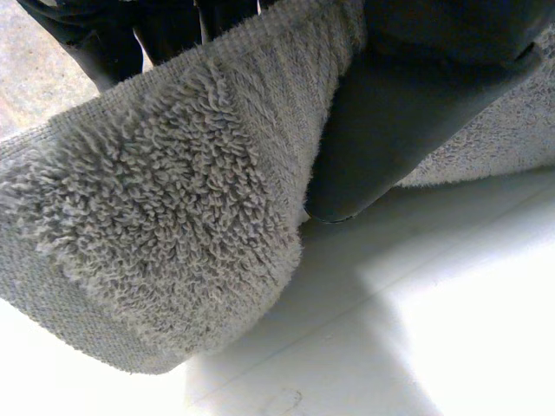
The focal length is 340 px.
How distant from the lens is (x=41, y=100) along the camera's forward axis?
0.548 m

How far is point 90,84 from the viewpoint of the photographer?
0.562 meters

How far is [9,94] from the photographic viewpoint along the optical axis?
533 millimetres

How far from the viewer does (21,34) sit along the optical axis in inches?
20.25

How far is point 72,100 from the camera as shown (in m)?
0.562

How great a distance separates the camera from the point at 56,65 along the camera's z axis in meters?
0.539
